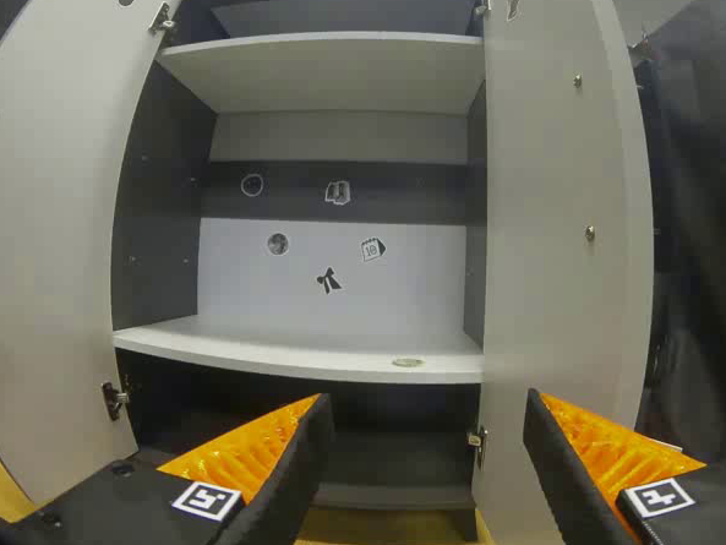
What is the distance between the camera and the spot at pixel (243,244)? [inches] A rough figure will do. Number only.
27

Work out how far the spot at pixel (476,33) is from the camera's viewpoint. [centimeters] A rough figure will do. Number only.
44

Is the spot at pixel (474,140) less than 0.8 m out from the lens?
Yes.

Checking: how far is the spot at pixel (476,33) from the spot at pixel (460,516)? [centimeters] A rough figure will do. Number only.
76

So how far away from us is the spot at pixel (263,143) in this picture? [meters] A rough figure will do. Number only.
0.67

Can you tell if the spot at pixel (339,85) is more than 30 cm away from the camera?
Yes.

